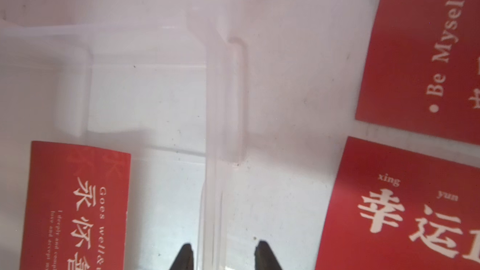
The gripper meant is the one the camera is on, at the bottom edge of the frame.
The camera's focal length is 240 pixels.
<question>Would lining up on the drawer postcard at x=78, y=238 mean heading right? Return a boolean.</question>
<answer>false</answer>
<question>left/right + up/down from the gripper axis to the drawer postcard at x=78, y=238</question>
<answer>0.110 m to the left, 0.066 m down</answer>
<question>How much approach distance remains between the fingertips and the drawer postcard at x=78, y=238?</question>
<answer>0.059 m</answer>
